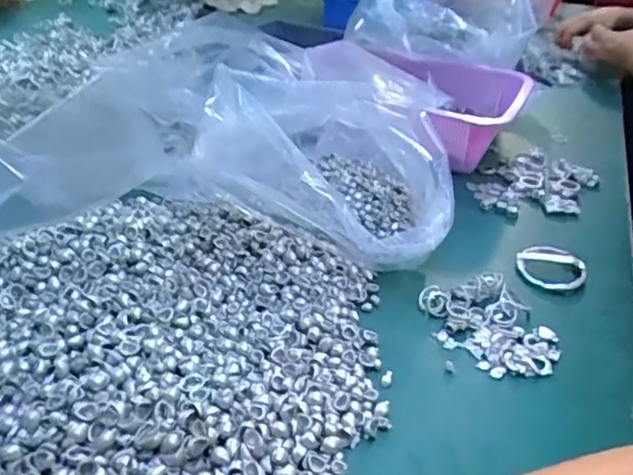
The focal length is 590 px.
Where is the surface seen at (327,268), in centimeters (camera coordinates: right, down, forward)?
(0.9, 2.6, 48.9)

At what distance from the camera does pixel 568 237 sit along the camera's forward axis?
1.809ft

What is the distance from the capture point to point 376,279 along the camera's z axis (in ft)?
1.64

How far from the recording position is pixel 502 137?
705 millimetres

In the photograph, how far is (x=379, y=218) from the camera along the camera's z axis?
0.53 meters

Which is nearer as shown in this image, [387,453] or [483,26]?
[387,453]

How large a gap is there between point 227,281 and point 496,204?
11.61 inches

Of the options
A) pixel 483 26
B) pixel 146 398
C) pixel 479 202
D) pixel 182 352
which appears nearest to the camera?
pixel 146 398

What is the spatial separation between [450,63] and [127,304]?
1.658ft

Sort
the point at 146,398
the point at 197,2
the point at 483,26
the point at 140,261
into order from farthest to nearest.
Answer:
the point at 197,2
the point at 483,26
the point at 140,261
the point at 146,398

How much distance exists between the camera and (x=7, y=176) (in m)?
0.45

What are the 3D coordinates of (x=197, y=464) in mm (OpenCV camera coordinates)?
(-67, 129, 333)

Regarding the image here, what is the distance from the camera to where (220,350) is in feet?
1.35

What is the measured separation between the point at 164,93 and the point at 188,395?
0.38 metres

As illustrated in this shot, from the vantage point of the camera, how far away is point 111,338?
389mm

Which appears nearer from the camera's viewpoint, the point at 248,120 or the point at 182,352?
the point at 182,352

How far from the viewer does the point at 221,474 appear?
12.96 inches

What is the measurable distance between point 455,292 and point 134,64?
0.40 meters

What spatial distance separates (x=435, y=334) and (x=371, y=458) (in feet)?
0.41

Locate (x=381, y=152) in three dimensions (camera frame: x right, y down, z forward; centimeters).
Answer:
(6.4, -8.3, 57.3)

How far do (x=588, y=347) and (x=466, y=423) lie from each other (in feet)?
0.41

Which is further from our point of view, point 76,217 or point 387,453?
point 76,217

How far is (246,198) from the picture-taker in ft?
1.71
